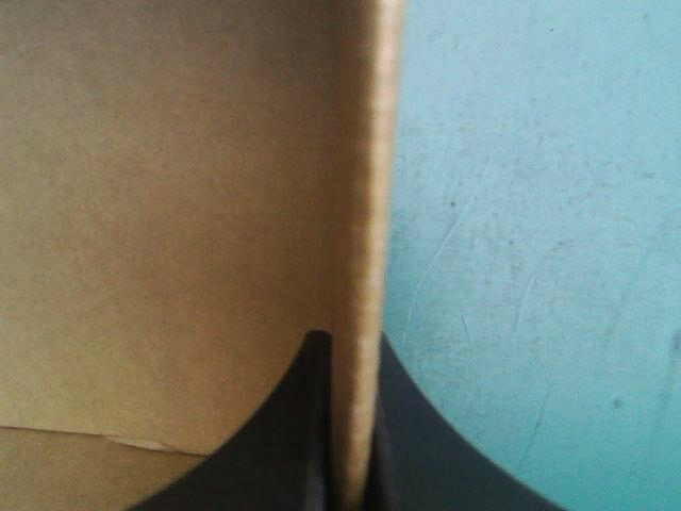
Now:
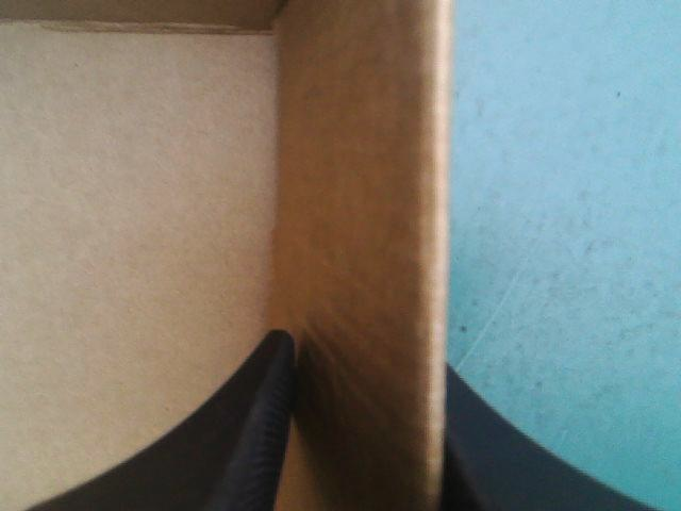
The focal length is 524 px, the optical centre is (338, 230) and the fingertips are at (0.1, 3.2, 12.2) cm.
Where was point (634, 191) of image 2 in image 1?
[570, 96]
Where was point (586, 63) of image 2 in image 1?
[528, 8]
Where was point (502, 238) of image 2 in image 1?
[478, 134]
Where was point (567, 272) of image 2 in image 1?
[526, 157]
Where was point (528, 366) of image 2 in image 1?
[502, 230]
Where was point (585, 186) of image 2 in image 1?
[534, 95]
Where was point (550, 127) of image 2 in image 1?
[505, 54]
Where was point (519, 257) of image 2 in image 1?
[491, 147]
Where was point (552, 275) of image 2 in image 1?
[515, 160]
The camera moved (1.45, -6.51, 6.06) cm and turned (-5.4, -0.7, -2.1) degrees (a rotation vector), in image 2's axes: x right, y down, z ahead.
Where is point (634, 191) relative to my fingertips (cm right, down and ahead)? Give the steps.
Match in image 1: (570, 96)
Lens distortion: small
Without the rotation = (570, 96) rotated by (5.4, 0.7, 2.1) degrees = (590, 50)
Parallax in y = 50 - 191 = -141 px
Pixels from centre = 50 - 230 = -180 px
Depth = (focal length * move down - pixels from centre * move ahead) / parallax = (524 * (-6.51) - (-180) * 6.06) / (-141) = (-3411.24 - (-1090.8)) / (-141) = -2320.44 / (-141) = 16.5 cm
Right of the camera = (x - centre x) * depth / focal length = (634 - 338) * 16.5 / 524 = 9.3 cm
Down from the camera = (y - centre y) * depth / focal length = (191 - 230) * 16.5 / 524 = -1.2 cm
From the fingertips = (right, down, depth) - fingertips = (9.3, -1.2, 16.5) - (0.1, 3.2, 12.2) = (9.2, -4.4, 4.3) cm
Between the fingers? no
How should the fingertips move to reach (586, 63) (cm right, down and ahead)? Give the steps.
Match in image 1: (528, 8)
Lens distortion: small
Without the rotation = (528, 8) rotated by (5.4, 0.7, 2.1) degrees = (554, -46)
Parallax in y = -46 - 63 = -109 px
Pixels from centre = -46 - 230 = -276 px
Depth = (focal length * move down - pixels from centre * move ahead) / parallax = (524 * (-6.51) - (-276) * 6.06) / (-109) = (-3411.24 - (-1672.56)) / (-109) = -1738.68 / (-109) = 16.0 cm
Right of the camera = (x - centre x) * depth / focal length = (586 - 338) * 16.0 / 524 = 7.6 cm
Down from the camera = (y - centre y) * depth / focal length = (63 - 230) * 16.0 / 524 = -5.1 cm
From the fingertips = (right, down, depth) - fingertips = (7.6, -5.1, 16.0) - (0.1, 3.2, 12.2) = (7.5, -8.3, 3.8) cm
Between the fingers? no
